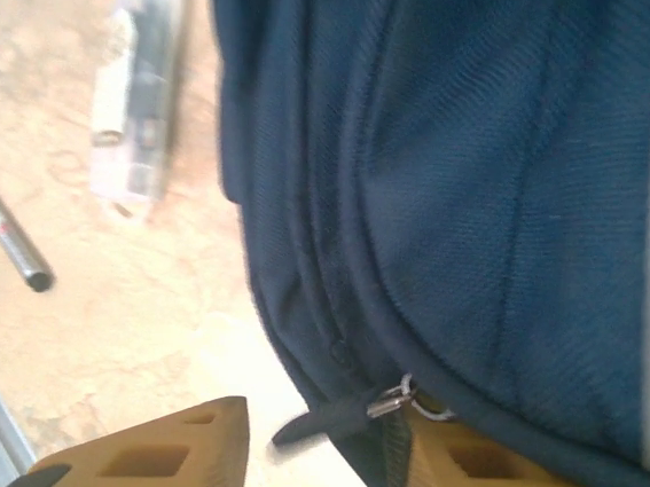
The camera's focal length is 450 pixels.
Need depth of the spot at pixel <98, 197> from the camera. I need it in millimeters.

About 254 mm.

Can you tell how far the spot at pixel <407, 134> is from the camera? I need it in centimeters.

About 7.8 cm.

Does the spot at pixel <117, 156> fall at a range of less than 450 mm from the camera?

Yes.

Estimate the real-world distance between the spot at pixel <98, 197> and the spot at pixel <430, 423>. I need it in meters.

About 0.237 m.

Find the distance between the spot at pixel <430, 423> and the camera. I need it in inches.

About 3.0 in.

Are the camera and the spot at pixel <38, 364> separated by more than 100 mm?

Yes.

